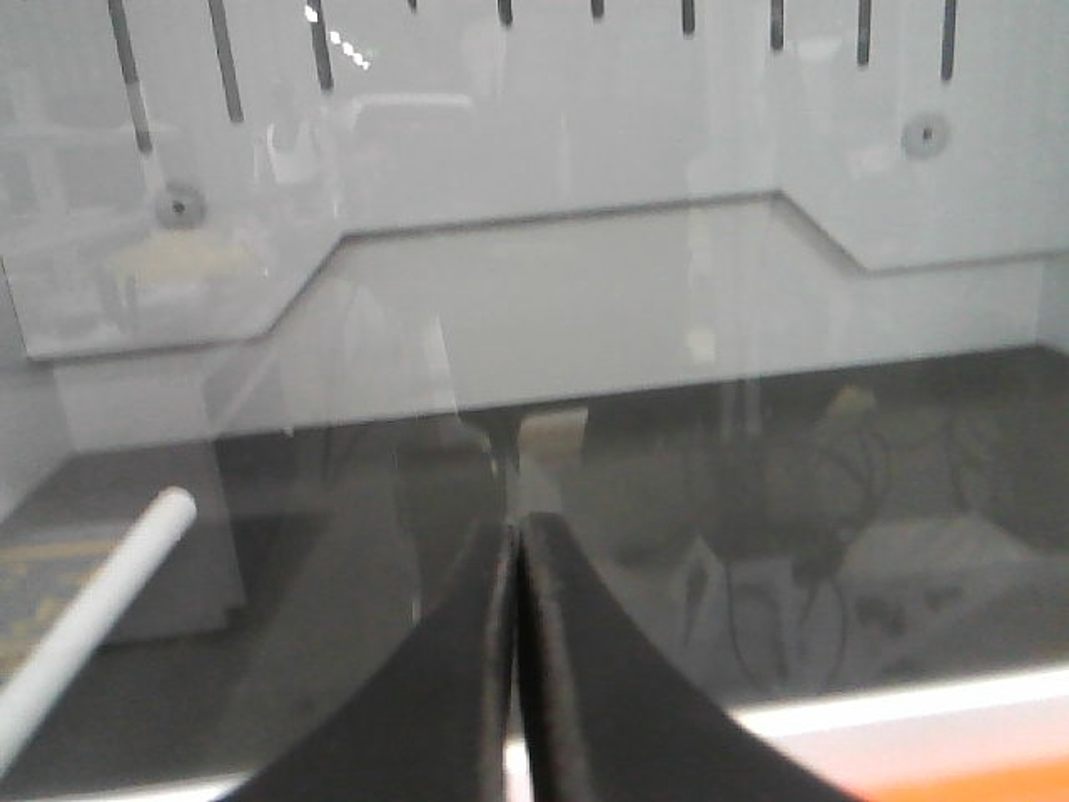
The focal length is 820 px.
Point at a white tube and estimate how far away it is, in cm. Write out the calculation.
Location: (57, 659)
Edge pixels: (64, 612), (100, 639)
Span in pixels = sqrt((100 - 64)^2 + (639 - 612)^2) = 45 px
Actual span ≈ 3.1 cm
Distance from the camera = focal length * actual span / span in pixels = 820 * 3.1 / 45 = 56.5 cm
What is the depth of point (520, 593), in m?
0.095
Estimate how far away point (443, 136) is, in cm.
90.6
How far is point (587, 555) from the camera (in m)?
0.665
